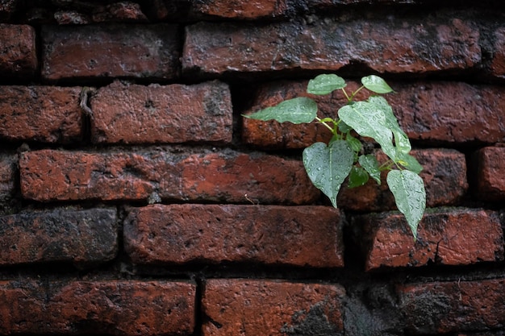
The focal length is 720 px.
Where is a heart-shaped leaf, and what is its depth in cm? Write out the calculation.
Location: (289, 111)
Opposite edges: (244, 116), (316, 108)
Apparent size = √((316 - 244)² + (116 - 108)²) = 72 px
Actual size ≈ 6.9 cm
Depth = focal length · actual size / apparent size = 720 · 6.9 / 72 = 69.0 cm
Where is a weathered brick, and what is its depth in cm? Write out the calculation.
Location: (164, 176)
Opposite edges: (22, 174), (310, 181)
Apparent size = √((310 - 22)² + (181 - 174)²) = 288 px
Actual size ≈ 28.3 cm
Depth = focal length · actual size / apparent size = 720 · 28.3 / 288 = 70.8 cm
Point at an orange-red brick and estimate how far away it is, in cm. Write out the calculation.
Location: (235, 234)
Opposite edges: (125, 233), (341, 236)
Apparent size = √((341 - 125)² + (236 - 233)²) = 216 px
Actual size ≈ 21.0 cm
Depth = focal length · actual size / apparent size = 720 · 21.0 / 216 = 70.0 cm
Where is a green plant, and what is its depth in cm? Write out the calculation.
Location: (350, 147)
Opposite edges: (298, 97), (424, 201)
Apparent size = √((424 - 298)² + (201 - 97)²) = 163 px
Actual size ≈ 15.2 cm
Depth = focal length · actual size / apparent size = 720 · 15.2 / 163 = 67.1 cm
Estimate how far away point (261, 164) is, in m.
0.715
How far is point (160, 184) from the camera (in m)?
0.707
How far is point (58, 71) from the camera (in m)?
0.721
